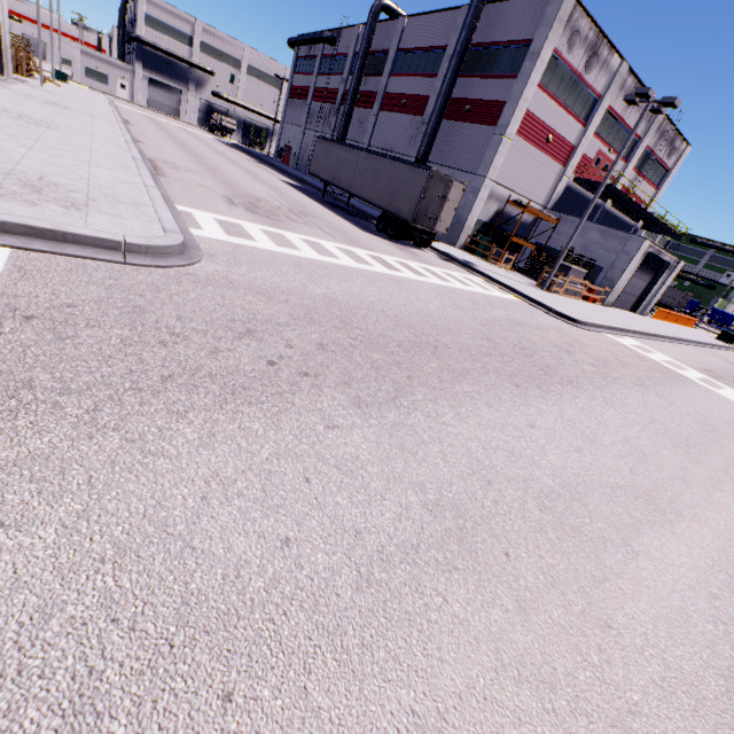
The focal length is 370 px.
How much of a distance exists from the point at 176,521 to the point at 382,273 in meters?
10.7

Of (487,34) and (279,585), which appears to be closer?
(279,585)

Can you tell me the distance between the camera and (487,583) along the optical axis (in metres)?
3.09

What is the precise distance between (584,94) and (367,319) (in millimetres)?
29652

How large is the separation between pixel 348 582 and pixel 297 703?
77cm

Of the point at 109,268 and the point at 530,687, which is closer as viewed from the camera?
the point at 530,687

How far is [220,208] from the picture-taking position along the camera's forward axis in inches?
495

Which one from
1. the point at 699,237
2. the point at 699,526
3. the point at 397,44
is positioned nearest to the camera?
the point at 699,526

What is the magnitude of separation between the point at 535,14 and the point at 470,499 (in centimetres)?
3080

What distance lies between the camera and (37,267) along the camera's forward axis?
506 cm

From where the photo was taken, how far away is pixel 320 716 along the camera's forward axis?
199cm

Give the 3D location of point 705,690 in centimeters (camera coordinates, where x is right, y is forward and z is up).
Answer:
(268, 291, -257)

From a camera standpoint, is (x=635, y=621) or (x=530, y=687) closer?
(x=530, y=687)

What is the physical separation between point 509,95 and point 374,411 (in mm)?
27433

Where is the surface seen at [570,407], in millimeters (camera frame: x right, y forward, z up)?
(4067, 7332, -813)

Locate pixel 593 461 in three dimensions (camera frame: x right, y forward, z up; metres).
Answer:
(3.49, 5.65, -1.46)

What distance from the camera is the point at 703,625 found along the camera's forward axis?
11.5 ft

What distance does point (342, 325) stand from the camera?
7035mm

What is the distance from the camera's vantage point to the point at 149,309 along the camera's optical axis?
5.12m

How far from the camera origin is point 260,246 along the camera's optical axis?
10.0m

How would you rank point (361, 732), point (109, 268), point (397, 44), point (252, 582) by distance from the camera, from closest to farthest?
point (361, 732)
point (252, 582)
point (109, 268)
point (397, 44)

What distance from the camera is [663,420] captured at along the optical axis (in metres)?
8.69

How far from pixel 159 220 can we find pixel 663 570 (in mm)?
10188
